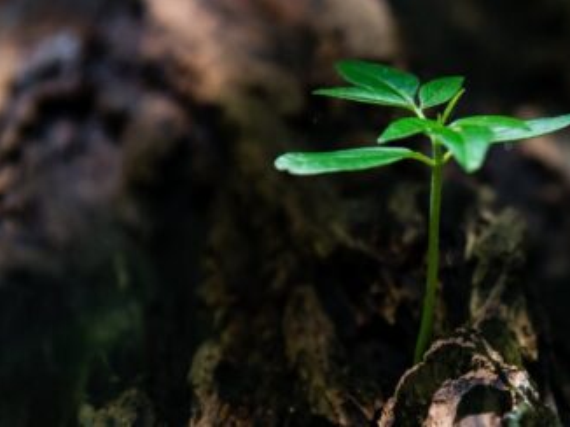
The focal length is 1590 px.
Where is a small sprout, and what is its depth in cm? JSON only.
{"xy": [434, 128], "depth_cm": 28.4}
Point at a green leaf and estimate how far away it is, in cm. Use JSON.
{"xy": [343, 160], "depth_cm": 28.7}
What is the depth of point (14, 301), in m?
0.365
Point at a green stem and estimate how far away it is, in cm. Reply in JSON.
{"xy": [430, 254], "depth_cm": 31.4}
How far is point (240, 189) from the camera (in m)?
0.389
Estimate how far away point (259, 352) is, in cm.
35.7
